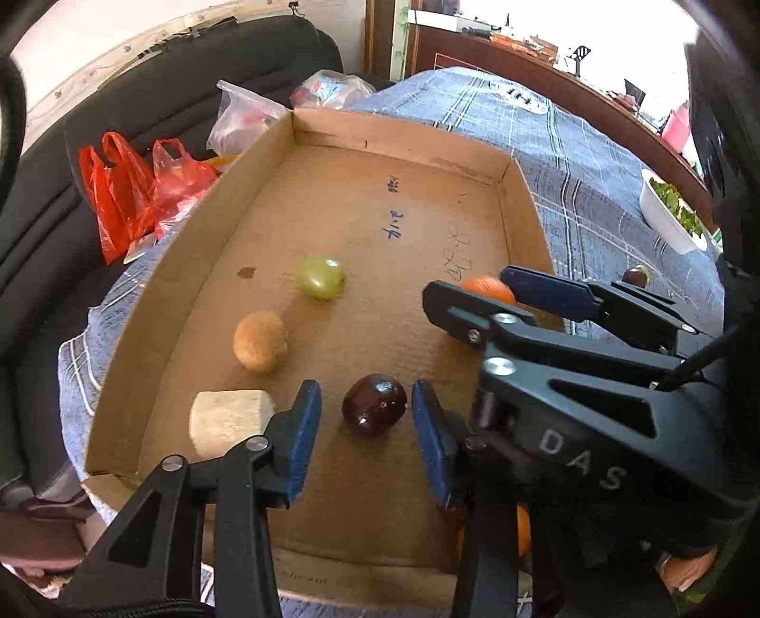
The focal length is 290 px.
Query: Compare the dark plum with the cardboard tray: which one is closer to the camera?
Result: The dark plum
Query: How wide is the dark plum from the gripper's point of view?
Result: 2.9 centimetres
